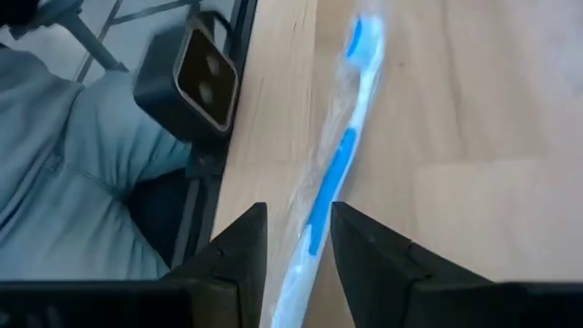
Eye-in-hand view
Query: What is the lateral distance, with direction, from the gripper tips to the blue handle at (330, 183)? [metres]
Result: right: 0.017
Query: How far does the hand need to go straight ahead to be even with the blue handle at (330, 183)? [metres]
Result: 0.031
